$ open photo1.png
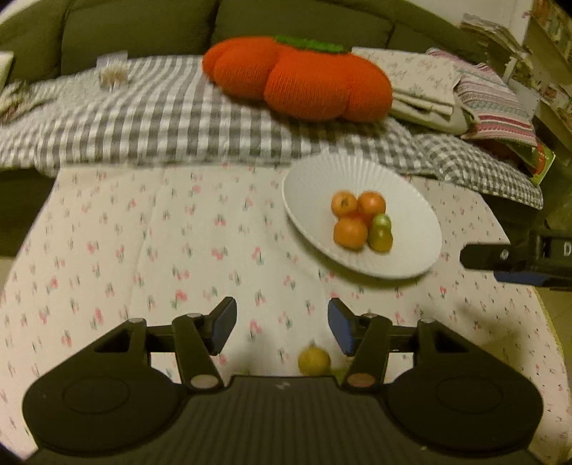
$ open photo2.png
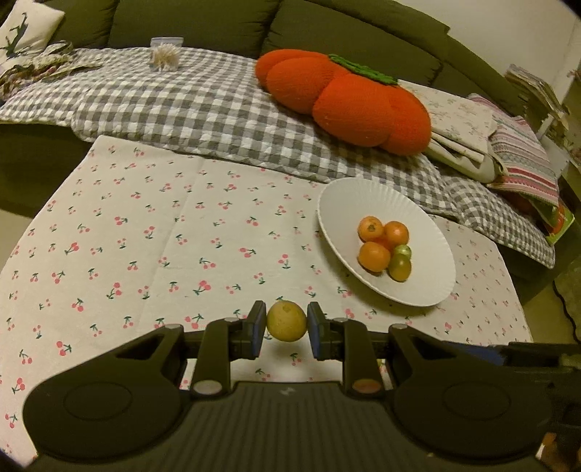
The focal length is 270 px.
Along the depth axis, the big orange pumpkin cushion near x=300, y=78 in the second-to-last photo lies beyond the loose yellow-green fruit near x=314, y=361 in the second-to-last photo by 13.6 cm.
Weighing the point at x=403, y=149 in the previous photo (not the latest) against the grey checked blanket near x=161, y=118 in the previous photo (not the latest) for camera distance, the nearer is the grey checked blanket near x=161, y=118 in the previous photo (not the latest).
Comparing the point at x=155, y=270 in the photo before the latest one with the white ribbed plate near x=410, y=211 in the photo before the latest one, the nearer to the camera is the point at x=155, y=270 in the photo before the latest one.
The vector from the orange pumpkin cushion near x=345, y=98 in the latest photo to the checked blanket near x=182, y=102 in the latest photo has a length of 25.4 cm.
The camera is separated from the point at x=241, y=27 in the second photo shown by 64.4 cm.
